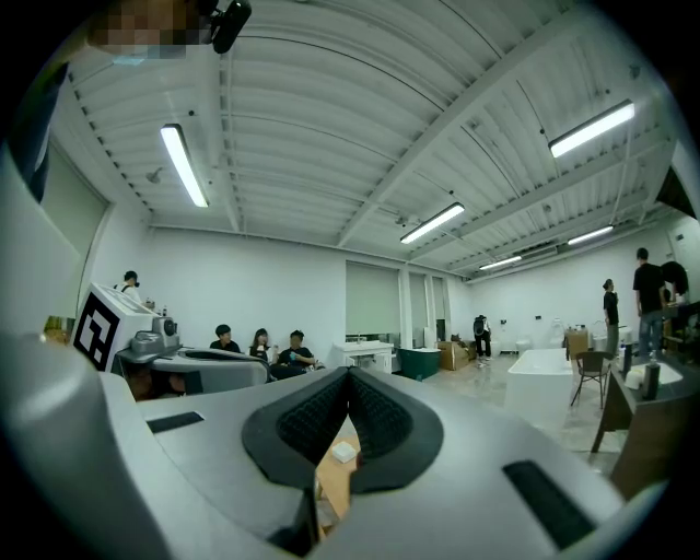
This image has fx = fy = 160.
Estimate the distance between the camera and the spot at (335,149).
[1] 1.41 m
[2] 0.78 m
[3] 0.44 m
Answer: [1]
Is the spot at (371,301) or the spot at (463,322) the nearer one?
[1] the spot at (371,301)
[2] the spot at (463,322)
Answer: [1]
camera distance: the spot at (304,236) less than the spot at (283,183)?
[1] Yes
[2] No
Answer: [2]
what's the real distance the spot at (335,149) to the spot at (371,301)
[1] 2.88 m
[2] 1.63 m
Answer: [1]
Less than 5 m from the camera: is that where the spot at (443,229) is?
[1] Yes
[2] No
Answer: [1]
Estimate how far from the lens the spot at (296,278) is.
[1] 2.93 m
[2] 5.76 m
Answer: [1]
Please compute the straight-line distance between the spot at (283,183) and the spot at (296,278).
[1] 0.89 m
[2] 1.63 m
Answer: [2]
